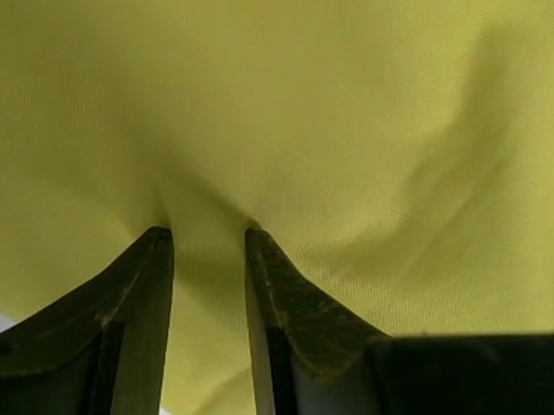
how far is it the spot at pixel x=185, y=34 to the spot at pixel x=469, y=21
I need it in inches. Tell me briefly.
About 2.6 inches, straight-line.
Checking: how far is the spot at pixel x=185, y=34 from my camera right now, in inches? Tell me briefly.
Approximately 5.2 inches.
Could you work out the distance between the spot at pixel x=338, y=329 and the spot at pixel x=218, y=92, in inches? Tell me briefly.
Around 3.0 inches, point to point.
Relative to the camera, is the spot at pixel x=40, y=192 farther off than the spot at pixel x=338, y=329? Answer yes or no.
yes
